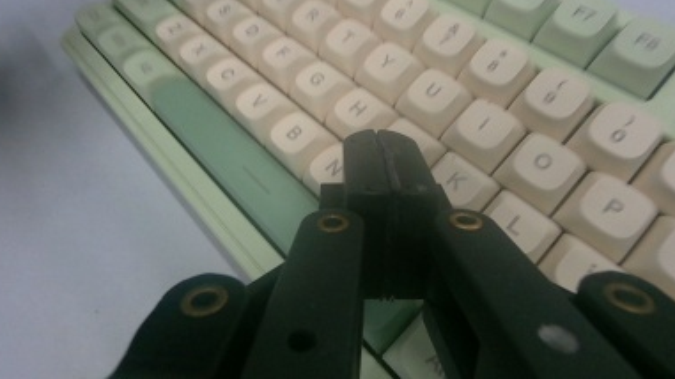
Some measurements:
If this image were projected onto a thin translucent screen, which side of the space bar seen at <213, 131> would the keys seen at <505, 87> seem to be on, right or left, to someone standing behind the screen?
1) right
2) left

2

Suppose the robot picks up the keys seen at <505, 87>, then the space bar seen at <213, 131>. Which way does its hand move between the picks, right or left?
1) right
2) left

2

